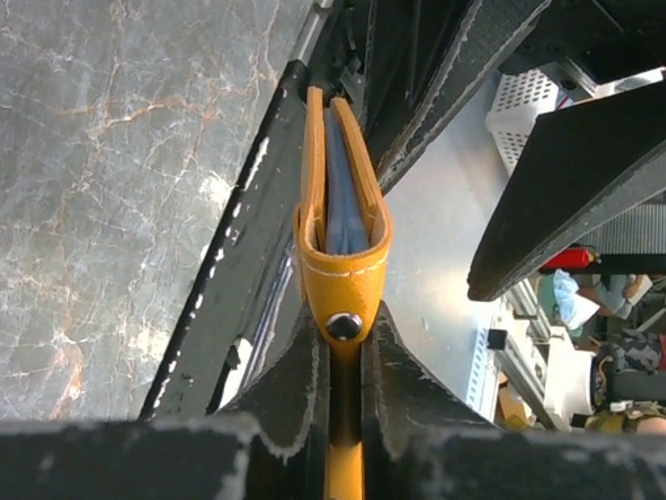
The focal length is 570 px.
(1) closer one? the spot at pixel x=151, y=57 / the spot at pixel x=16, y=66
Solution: spot at pixel x=16, y=66
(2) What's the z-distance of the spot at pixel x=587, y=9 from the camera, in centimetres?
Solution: 15.7
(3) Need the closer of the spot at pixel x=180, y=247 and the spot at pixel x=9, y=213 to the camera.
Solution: spot at pixel x=9, y=213
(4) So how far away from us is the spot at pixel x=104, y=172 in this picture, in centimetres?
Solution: 29.6
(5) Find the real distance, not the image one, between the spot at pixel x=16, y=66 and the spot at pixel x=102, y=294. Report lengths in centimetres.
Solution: 11.5
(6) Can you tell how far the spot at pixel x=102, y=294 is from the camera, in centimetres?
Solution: 29.6
